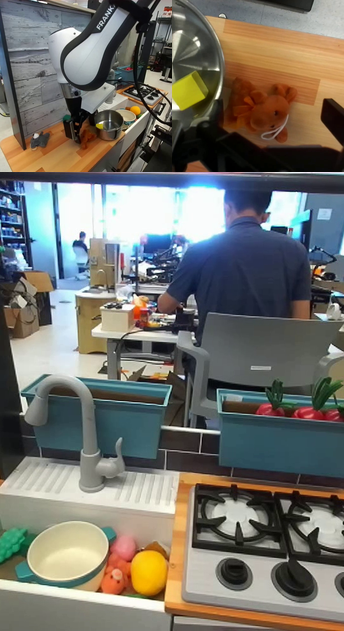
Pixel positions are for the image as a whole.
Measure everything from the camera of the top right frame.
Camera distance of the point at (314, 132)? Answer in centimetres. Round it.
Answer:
Close to 23 cm.
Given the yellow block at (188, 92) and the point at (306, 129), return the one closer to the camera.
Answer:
The yellow block at (188, 92) is nearer the lens.
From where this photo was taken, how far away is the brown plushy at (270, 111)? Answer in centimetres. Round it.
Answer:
Estimated at 20 cm.
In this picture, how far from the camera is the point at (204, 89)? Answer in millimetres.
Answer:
202 mm, roughly.
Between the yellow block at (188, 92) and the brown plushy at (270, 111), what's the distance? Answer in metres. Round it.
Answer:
I get 0.09 m.
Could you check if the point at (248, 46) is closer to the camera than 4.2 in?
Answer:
nope
